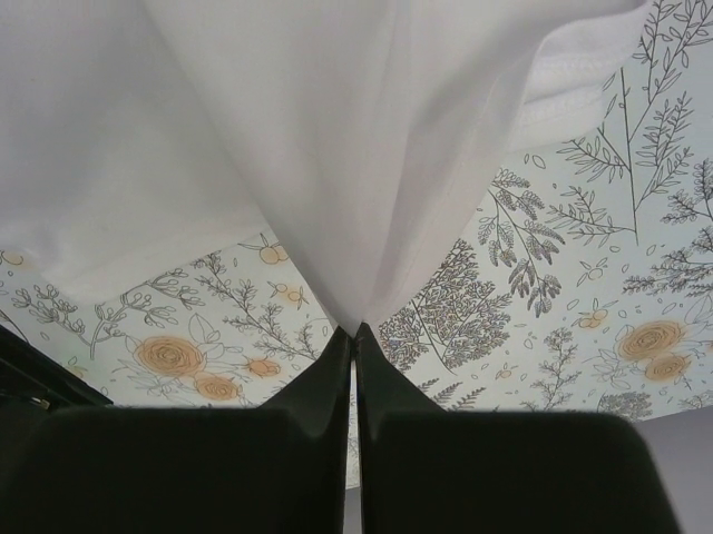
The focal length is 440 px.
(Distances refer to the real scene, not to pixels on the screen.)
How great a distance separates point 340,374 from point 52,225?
17.5 centimetres

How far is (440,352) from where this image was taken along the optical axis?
10.87 inches

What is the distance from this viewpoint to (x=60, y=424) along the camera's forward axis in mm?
33

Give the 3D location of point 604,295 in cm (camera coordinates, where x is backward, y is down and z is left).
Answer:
(-25.0, 1.3, -14.2)

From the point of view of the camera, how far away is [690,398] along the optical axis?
13.07 inches

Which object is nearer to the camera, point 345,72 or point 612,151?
point 345,72

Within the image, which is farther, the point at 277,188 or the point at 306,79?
the point at 277,188

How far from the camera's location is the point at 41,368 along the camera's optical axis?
0.268 meters

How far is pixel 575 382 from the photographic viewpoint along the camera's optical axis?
308mm

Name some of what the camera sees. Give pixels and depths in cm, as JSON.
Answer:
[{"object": "white t-shirt", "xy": [334, 167], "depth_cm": 18.0}]

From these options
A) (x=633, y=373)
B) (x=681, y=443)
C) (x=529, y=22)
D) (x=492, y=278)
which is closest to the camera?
(x=529, y=22)

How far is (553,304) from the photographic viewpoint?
0.828 feet

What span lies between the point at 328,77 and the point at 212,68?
0.136 feet

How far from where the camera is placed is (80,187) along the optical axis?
0.186 m

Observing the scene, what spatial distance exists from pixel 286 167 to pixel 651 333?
0.250 m

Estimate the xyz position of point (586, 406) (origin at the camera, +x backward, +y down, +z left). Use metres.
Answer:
(-0.331, 0.103, -0.175)

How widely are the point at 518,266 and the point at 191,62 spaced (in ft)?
0.585

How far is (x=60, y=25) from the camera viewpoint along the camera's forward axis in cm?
14.6
